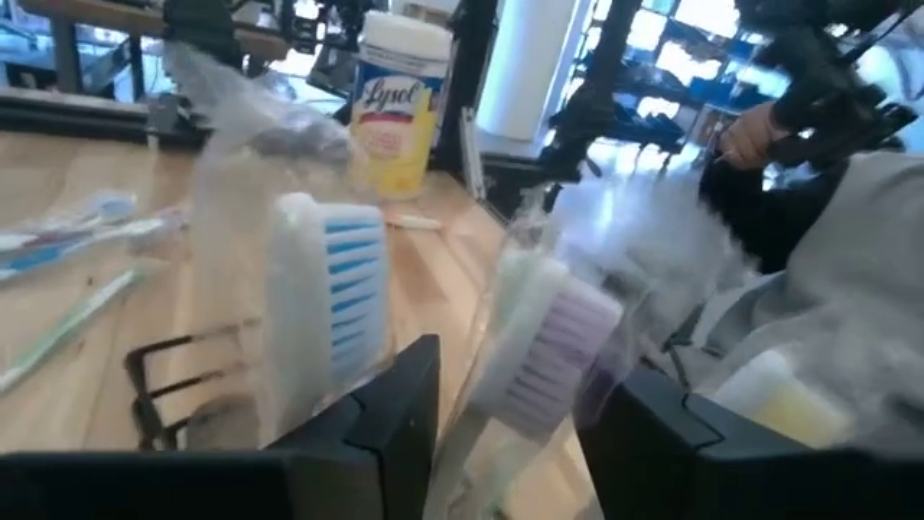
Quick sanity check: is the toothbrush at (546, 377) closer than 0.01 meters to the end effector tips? no
